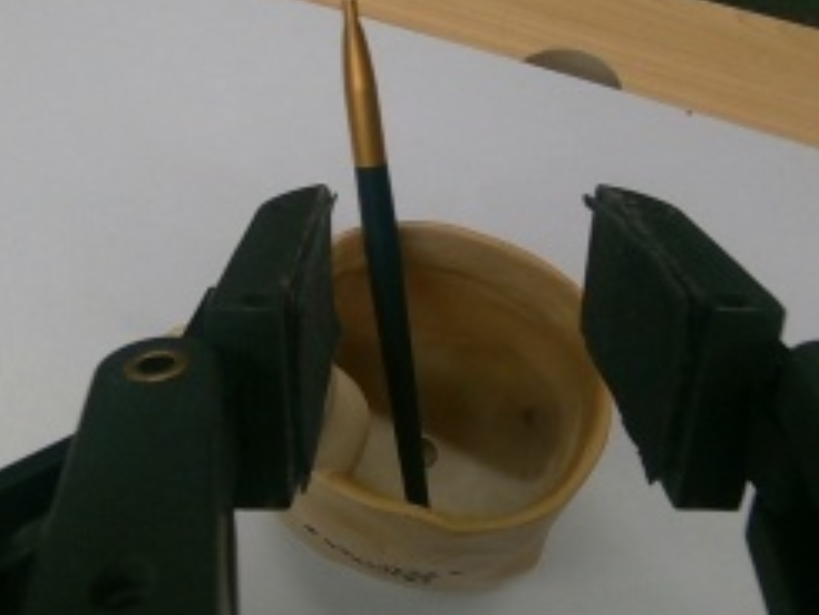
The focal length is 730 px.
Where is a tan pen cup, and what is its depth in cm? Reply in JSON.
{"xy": [516, 402], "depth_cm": 20.6}
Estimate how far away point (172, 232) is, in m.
0.27
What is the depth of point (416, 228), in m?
0.17
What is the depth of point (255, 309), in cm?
7.5
